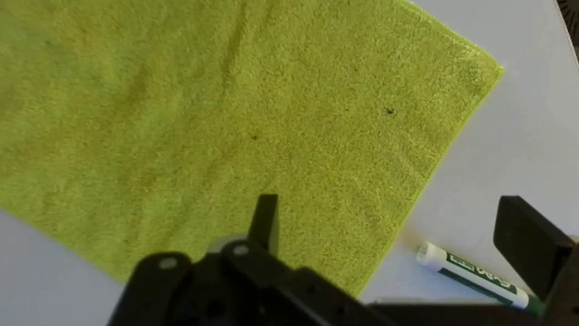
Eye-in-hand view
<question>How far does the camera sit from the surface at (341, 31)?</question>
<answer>~30.9 centimeters</answer>
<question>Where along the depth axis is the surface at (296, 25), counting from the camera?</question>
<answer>~31.1 centimeters</answer>
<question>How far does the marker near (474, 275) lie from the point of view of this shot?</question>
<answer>~30.9 centimeters</answer>
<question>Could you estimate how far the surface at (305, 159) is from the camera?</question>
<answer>~32.1 centimeters</answer>
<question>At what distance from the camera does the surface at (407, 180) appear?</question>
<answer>~31.4 centimeters</answer>
